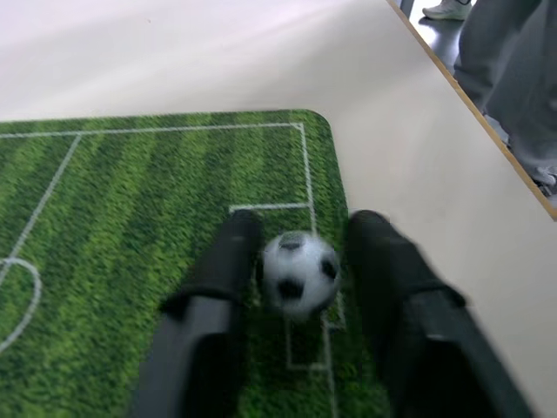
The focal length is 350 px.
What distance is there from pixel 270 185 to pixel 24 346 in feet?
0.326

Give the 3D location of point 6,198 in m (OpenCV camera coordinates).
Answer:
(-0.118, -0.005, 0.147)

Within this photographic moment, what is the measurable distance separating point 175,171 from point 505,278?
5.19 inches

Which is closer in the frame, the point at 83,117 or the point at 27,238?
the point at 27,238

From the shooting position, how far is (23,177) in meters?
0.155

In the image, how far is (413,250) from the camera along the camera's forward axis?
8.6 cm

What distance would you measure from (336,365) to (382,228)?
0.042m

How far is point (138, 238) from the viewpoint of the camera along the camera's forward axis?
12.6cm

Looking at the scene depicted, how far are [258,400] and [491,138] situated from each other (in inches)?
5.93

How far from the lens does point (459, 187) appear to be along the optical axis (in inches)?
5.51

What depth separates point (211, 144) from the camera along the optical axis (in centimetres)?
16.0

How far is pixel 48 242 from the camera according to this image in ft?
0.422

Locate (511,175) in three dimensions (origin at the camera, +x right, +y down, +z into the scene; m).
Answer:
(0.098, -0.015, 0.143)

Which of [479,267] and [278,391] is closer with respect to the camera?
[278,391]

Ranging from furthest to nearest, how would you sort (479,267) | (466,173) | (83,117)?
(83,117) > (466,173) > (479,267)

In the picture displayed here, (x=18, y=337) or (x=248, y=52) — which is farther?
(x=248, y=52)

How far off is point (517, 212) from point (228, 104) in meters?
0.144

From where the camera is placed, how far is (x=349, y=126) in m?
0.169

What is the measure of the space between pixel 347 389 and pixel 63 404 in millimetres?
81

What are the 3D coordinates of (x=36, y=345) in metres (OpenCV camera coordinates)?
(-0.075, 0.042, 0.106)

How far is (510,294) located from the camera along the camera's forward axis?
110 mm

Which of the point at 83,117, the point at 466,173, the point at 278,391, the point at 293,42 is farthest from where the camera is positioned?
the point at 293,42

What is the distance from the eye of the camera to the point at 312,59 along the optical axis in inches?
8.63
